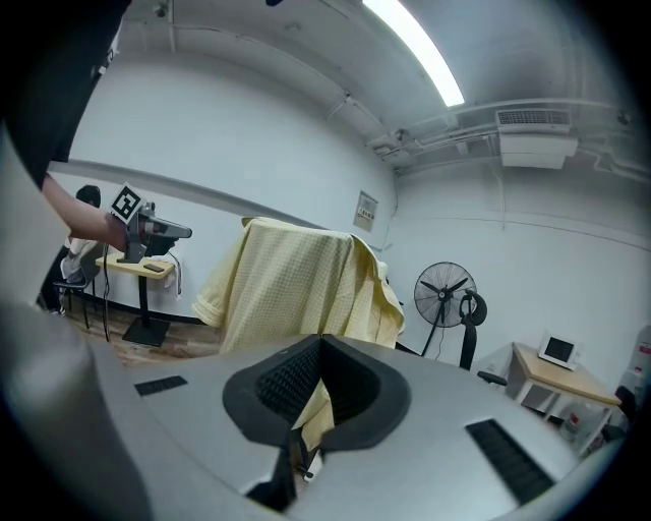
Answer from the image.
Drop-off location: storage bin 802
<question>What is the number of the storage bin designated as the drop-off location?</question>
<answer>Storage bin 802</answer>
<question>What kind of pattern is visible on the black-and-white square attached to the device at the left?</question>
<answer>A blocky black-and-white marker pattern</answer>
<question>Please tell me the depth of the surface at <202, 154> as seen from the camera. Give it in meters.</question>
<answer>1.12 metres</answer>
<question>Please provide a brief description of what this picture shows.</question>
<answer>A wide-angle view of a white-walled room shows a yellow cloth draped in the middle, a standing fan, small tables, and a person's arm with a device bearing a square marker at the left.</answer>
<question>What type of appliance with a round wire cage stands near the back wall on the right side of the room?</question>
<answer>It is a black standing fan.</answer>
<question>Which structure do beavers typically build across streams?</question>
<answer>Beavers typically build dams across streams.</answer>
